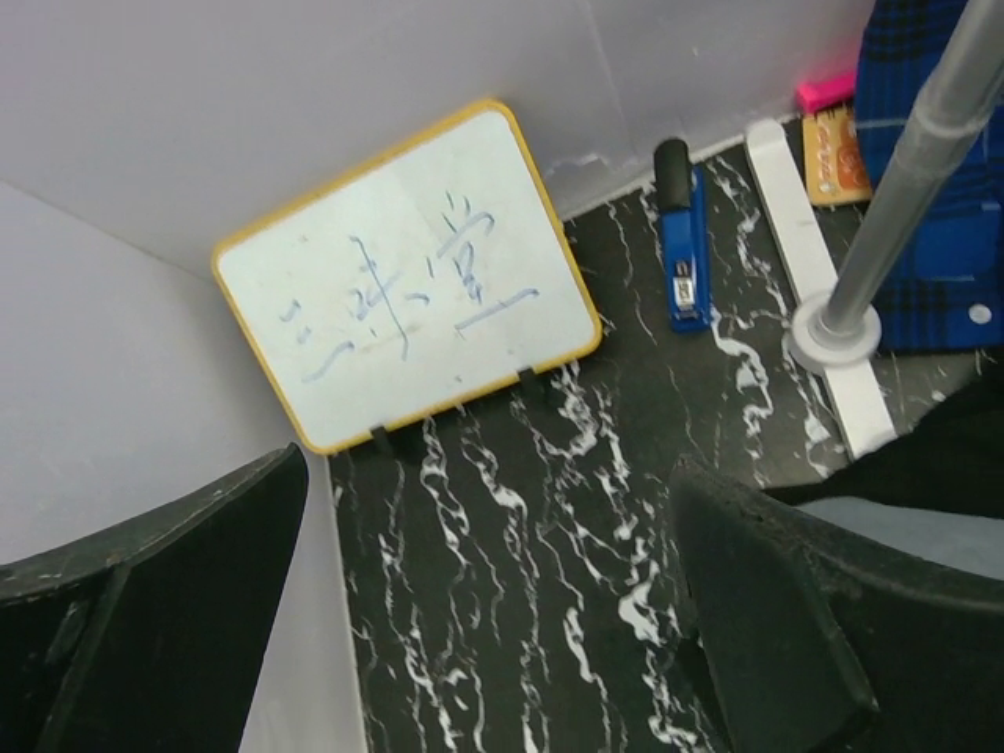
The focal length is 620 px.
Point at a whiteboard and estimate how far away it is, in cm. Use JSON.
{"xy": [396, 297], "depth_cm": 52.4}
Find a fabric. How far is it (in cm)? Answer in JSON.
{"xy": [949, 273], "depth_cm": 41.7}
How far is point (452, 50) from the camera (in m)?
0.424
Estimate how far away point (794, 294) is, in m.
0.468
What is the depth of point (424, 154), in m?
0.485
